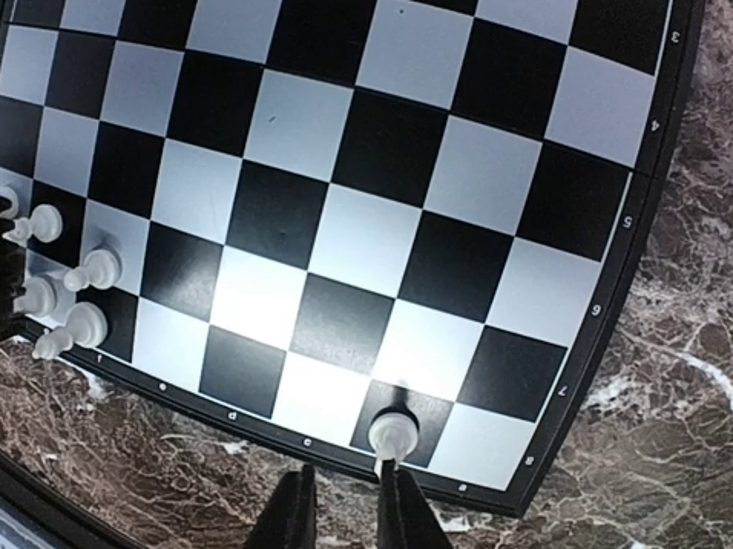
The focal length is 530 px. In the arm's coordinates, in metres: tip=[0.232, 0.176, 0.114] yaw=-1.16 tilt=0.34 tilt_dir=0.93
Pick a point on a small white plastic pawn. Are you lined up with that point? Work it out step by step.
Small white plastic pawn: pixel (85, 330)
Spot straight below the gripper: (390, 337)
Gap right in the image ≈ -0.120 m
Gap up in the image ≈ -0.005 m
Image right, in the arm's axes = (cos(yaw), sin(yaw)) = (cos(-1.16), sin(-1.16)) = (0.399, -0.917)
Image up, in the arm's axes = (-sin(yaw), cos(yaw)) = (0.917, 0.399)
Move = gap right · image right + gap up · image up = -0.120 · (0.399, -0.917) + (-0.005) · (0.917, 0.399) = (-0.052, 0.108) m
Goal = tip + move = (0.232, 0.176) + (-0.052, 0.108) = (0.180, 0.284) m
Length of the move = √((-0.052)² + 0.108²) = 0.120 m
Lined up (within 0.02 m)? 0.120 ≥ 0.02, so no
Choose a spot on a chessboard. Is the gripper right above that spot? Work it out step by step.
Chessboard: pixel (356, 101)
Spot straight below the gripper: (390, 337)
Gap right in the image ≈ -0.011 m
Gap up in the image ≈ 0.079 m
Image right, in the arm's axes = (cos(yaw), sin(yaw)) = (cos(-1.16), sin(-1.16)) = (0.399, -0.917)
Image up, in the arm's axes = (-sin(yaw), cos(yaw)) = (0.917, 0.399)
Move = gap right · image right + gap up · image up = -0.011 · (0.399, -0.917) + 0.079 · (0.917, 0.399) = (0.068, 0.042) m
Goal = tip + move = (0.232, 0.176) + (0.068, 0.042) = (0.300, 0.218) m
Length of the move = √(0.068² + 0.042²) = 0.080 m
Lined up (within 0.02 m)? 0.080 ≥ 0.02, so no
